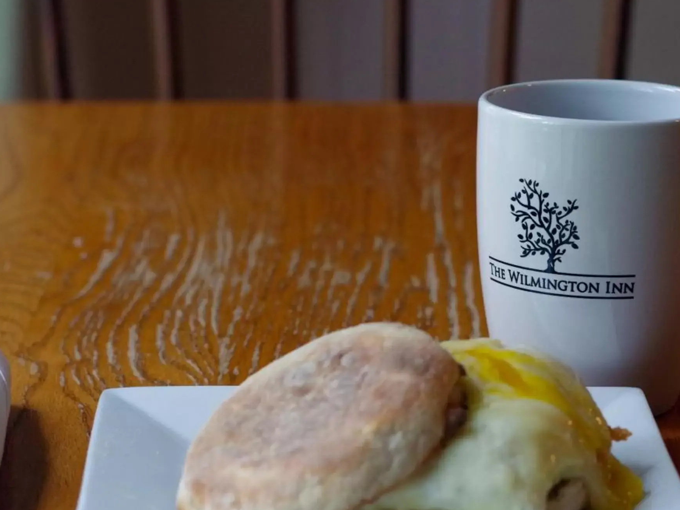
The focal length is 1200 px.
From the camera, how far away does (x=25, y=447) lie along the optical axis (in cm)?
48

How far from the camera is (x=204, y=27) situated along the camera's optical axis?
208cm

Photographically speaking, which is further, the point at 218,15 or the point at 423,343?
the point at 218,15

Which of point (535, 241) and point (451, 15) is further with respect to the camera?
point (451, 15)

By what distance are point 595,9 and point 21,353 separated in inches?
63.8

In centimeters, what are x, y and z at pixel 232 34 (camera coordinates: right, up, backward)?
(-19, 38, -210)

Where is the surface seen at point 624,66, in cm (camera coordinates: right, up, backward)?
(28, 19, -119)

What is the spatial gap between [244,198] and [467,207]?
0.50 ft

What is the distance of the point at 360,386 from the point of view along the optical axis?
14.8 inches

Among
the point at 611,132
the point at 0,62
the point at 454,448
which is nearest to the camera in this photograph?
the point at 454,448

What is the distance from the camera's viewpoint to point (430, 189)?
33.7 inches

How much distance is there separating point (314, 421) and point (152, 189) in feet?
1.69

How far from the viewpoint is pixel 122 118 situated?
104 centimetres

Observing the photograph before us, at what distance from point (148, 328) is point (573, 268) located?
9.2 inches

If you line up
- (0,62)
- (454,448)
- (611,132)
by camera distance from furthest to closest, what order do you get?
(0,62) → (611,132) → (454,448)

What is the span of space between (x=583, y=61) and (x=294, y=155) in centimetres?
124

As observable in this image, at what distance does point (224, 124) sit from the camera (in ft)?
3.34

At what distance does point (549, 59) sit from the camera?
207cm

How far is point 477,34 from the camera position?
2.06m

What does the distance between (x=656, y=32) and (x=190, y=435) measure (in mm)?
1731

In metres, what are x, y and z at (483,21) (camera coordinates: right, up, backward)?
(0.24, 0.40, -2.05)

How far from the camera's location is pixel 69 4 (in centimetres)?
199

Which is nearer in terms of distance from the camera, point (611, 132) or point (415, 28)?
point (611, 132)
